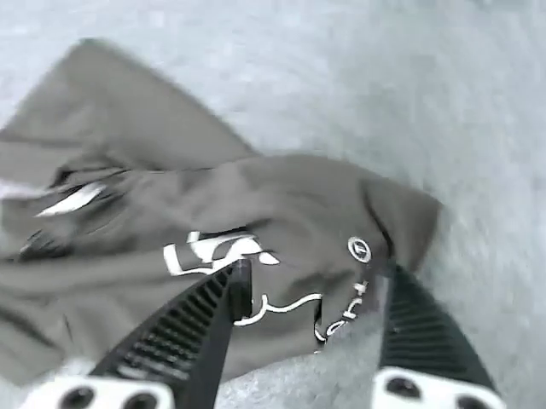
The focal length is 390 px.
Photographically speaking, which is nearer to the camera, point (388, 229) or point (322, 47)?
point (388, 229)

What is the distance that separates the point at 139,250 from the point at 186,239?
0.030 m

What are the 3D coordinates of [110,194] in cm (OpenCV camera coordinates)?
(-9.9, -0.4, 25.1)

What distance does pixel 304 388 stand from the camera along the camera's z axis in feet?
0.770

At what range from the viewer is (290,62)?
265mm

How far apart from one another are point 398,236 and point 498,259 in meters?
0.067

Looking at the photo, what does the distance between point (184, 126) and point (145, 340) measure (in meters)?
0.196

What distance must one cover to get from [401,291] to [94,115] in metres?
0.235

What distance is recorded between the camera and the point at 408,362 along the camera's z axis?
0.269ft

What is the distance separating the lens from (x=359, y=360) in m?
0.233

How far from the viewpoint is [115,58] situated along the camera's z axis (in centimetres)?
27.9

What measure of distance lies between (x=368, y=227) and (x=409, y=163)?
5.6 cm

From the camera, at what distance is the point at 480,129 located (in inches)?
9.65

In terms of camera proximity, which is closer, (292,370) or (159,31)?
(292,370)

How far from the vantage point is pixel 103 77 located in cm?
27.8

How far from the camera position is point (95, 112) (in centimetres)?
26.7

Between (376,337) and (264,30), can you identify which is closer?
(376,337)

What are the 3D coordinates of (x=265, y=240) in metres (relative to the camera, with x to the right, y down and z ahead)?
(0.001, 0.024, 0.236)

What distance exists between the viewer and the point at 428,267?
0.778 ft

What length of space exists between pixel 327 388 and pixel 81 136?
0.734 ft

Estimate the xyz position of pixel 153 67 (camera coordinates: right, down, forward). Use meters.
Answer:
(-0.078, -0.095, 0.275)
